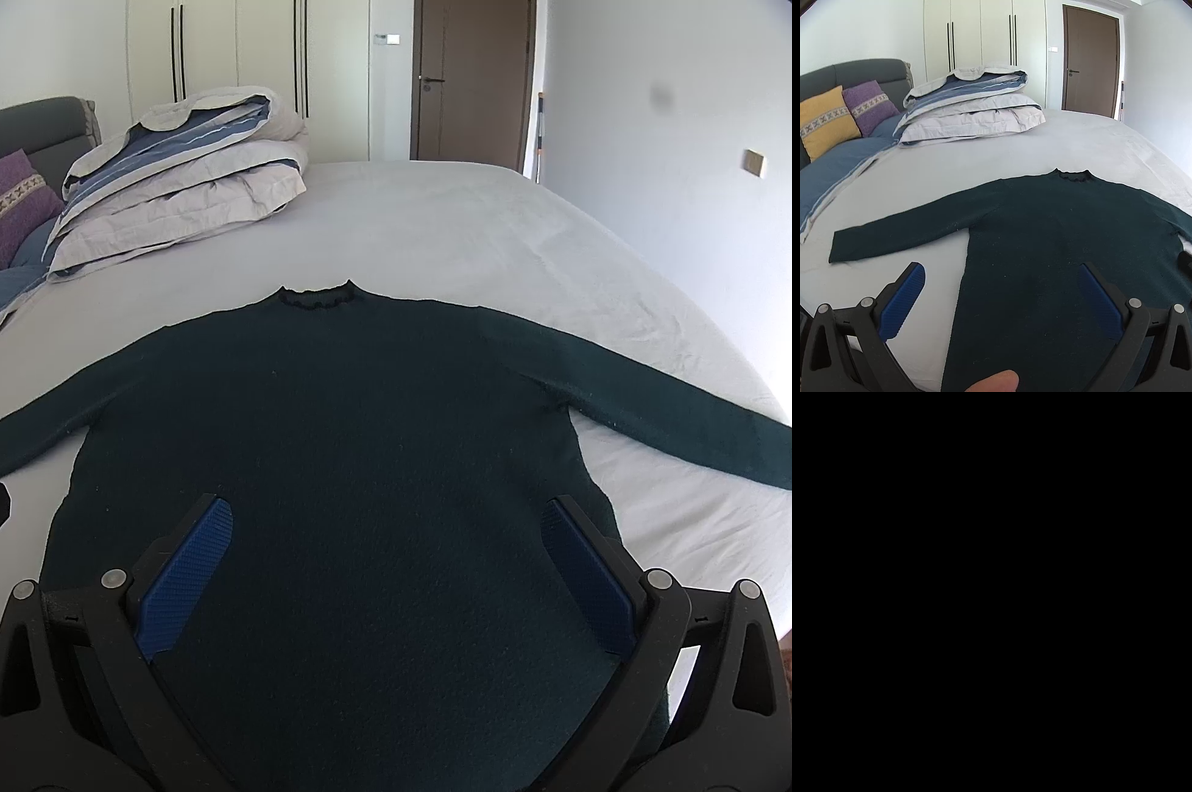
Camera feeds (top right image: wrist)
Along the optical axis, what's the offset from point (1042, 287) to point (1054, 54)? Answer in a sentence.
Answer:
Point (1054, 54) is more remote from the camera than point (1042, 287) by 1.616 m.
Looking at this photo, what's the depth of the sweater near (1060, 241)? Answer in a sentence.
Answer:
The sweater near (1060, 241) appears at a camera distance of 0.317 m.
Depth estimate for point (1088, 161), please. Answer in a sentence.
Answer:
The estimated depth of point (1088, 161) from the camera is 0.642 m.
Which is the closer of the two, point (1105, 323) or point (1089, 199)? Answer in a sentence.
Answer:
Of point (1105, 323) and point (1089, 199), the shallower in depth is point (1105, 323).
